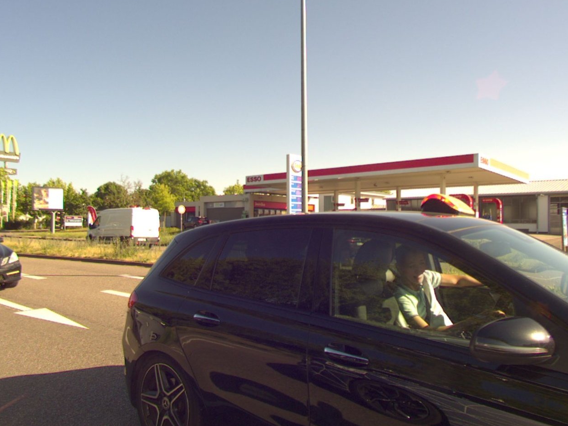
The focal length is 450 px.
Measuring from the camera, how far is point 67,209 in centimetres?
7010

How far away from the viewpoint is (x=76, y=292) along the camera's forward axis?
9232mm

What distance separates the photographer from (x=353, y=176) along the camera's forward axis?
3919 centimetres

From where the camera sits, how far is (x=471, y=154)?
33.1 meters

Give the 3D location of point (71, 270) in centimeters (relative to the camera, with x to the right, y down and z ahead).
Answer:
(-641, 168, 1348)

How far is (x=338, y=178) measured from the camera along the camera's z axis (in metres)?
40.2

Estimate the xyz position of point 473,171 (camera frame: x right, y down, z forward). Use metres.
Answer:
(14.81, -3.17, 36.14)

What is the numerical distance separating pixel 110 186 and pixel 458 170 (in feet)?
184

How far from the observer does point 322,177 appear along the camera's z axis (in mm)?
41202

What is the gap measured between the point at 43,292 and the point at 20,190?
7855 centimetres

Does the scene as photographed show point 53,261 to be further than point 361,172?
No

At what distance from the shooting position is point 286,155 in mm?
32816

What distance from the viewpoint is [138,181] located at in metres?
48.7

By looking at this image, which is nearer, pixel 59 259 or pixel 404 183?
pixel 59 259

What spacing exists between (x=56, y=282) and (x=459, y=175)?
3481 cm

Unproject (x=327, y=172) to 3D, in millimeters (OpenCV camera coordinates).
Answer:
(3940, -3512, 40981)

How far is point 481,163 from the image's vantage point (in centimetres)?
3313

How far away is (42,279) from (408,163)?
29.9 m

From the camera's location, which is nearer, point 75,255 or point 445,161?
point 75,255

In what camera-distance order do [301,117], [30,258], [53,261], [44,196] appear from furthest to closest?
[44,196]
[30,258]
[53,261]
[301,117]

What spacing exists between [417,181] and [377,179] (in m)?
4.89

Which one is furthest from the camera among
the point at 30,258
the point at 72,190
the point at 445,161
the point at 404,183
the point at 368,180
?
the point at 72,190

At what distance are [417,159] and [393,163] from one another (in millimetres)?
2035
